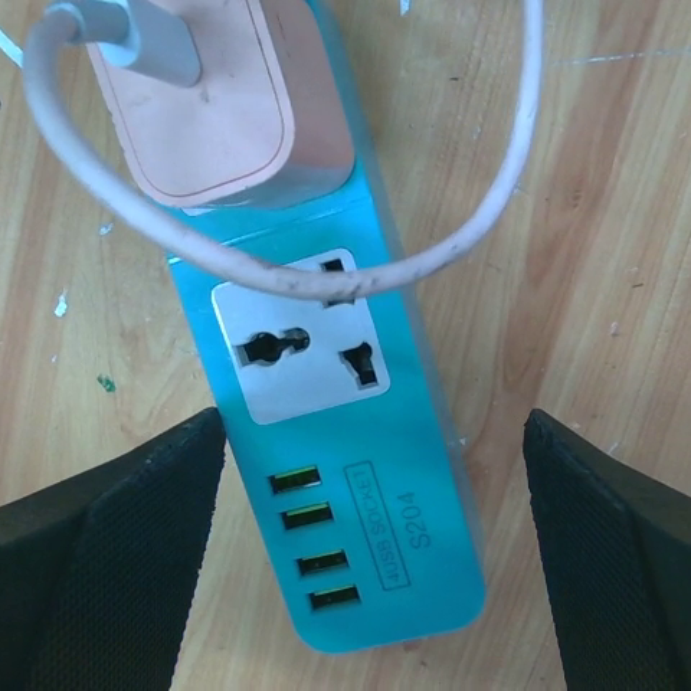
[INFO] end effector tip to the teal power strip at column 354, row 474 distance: 0.013 meters.
